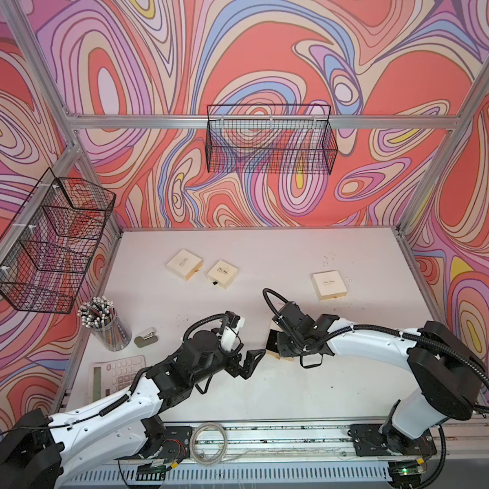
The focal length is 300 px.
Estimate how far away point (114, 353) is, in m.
0.889
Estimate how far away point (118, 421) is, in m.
0.497
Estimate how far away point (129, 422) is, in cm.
52.2
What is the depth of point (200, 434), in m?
0.764
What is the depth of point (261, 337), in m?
0.918
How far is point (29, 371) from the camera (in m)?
0.761
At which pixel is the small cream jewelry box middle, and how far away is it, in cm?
(222, 273), 104.3 cm
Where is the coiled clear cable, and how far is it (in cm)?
(222, 432), 74.7 cm
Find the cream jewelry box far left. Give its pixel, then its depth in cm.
(185, 263), 106.5 cm
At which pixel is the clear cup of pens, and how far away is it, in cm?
(100, 316), 77.6 cm
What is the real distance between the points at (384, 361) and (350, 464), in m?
0.368
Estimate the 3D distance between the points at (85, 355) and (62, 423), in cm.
48.6
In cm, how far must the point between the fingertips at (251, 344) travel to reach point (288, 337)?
10.2
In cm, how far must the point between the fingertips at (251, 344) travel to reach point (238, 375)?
10.5
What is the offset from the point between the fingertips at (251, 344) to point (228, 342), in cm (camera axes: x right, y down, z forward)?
-5.5, -3.1, -9.4
